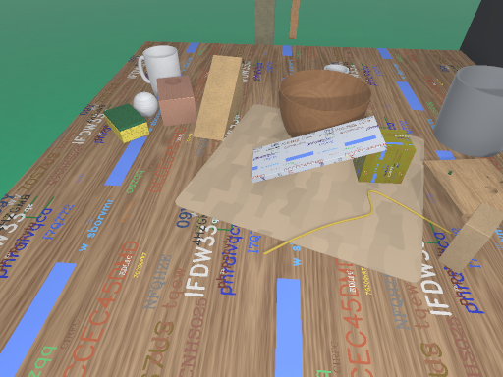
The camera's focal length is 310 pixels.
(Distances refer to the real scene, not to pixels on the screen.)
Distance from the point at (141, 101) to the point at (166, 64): 12.0 centimetres
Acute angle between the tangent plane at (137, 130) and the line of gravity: 1 deg
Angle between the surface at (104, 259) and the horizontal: 0 deg
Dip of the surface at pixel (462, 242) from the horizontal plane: 90 deg
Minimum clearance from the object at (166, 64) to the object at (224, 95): 9.9 centimetres
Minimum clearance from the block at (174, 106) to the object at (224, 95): 1.1 centimetres
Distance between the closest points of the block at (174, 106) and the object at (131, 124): 3.9 centimetres
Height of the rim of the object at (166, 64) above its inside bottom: 10.0 centimetres
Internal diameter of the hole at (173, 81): 3.9 centimetres
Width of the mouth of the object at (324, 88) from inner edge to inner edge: 18.7 centimetres
